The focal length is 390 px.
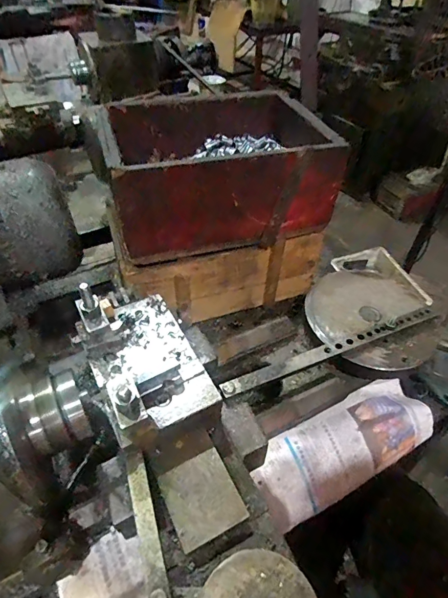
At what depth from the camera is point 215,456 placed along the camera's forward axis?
408 millimetres

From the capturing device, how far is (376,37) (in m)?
1.938

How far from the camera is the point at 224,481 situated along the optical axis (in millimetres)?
392

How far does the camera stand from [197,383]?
0.425 meters

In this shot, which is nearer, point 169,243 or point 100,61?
point 169,243

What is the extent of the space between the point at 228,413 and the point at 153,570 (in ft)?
0.579

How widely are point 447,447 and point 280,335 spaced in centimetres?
116.6

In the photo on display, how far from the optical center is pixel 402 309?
57.7cm

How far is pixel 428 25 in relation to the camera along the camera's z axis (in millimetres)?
1886

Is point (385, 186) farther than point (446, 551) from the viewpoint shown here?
Yes

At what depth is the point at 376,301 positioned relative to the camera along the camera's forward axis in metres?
0.593

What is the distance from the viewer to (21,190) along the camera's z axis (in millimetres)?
558

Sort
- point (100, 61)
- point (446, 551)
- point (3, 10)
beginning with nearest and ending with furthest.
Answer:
point (446, 551)
point (100, 61)
point (3, 10)

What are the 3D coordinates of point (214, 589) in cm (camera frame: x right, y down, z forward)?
(-0.8, 24.2, 32.3)

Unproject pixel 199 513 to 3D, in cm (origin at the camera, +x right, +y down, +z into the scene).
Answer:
(-2.3, 20.6, 37.3)

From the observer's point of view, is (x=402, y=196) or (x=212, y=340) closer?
(x=212, y=340)

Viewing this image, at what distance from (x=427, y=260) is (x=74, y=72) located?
5.480 feet

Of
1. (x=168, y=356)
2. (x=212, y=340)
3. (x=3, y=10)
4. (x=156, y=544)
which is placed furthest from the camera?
(x=3, y=10)

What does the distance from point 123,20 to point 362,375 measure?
3.797 feet

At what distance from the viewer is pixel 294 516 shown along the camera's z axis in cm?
51.7

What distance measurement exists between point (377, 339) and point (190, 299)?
0.311 meters

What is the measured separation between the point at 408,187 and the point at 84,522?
245.9cm

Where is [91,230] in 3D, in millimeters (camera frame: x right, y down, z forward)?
(-324, -167, 952)
